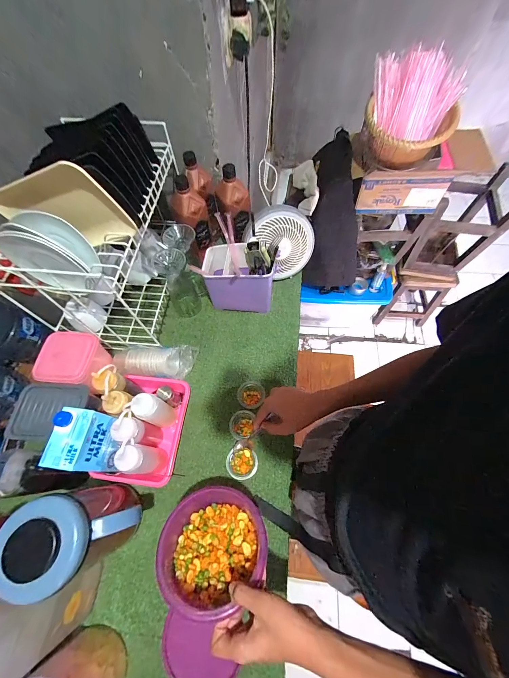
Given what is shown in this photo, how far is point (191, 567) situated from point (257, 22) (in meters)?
1.328

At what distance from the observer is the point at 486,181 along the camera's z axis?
1.242 m

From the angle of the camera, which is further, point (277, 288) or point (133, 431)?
point (277, 288)

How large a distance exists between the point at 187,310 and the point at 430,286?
4.450ft

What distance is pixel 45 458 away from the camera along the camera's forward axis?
424 millimetres

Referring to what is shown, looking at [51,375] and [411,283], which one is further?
[411,283]

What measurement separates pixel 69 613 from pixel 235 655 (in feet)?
1.020

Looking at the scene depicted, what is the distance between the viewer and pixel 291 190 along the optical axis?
48.83 inches

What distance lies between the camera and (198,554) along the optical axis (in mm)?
423

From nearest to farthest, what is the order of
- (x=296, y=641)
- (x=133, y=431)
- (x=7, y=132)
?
1. (x=296, y=641)
2. (x=133, y=431)
3. (x=7, y=132)

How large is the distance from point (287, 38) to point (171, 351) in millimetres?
1236

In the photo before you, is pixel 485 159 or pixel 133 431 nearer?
pixel 133 431

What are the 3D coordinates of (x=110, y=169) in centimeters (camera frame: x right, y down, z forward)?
(-24.9, -29.3, 46.8)

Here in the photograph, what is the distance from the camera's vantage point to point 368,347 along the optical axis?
1765mm

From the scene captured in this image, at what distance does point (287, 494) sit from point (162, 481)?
261mm

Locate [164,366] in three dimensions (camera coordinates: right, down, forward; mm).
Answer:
(-212, 65, 642)

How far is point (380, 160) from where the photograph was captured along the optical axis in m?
0.897

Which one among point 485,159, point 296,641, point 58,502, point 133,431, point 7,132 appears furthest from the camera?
point 485,159

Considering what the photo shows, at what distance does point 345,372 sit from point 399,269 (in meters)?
0.608

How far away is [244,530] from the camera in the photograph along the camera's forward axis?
431 millimetres

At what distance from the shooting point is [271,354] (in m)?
0.703

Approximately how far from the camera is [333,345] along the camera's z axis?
1.771m

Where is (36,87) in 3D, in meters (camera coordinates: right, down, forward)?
(-0.471, -0.543, 0.587)
